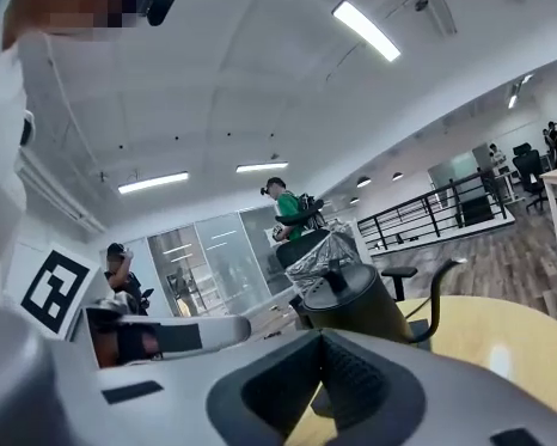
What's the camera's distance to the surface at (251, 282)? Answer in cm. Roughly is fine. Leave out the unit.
439
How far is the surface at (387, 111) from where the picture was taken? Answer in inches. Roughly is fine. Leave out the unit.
115
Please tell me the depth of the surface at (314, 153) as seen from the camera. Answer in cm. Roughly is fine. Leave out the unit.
490
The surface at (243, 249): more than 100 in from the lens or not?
Yes
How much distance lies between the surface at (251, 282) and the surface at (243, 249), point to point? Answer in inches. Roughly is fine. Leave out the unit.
34
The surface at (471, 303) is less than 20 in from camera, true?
Yes
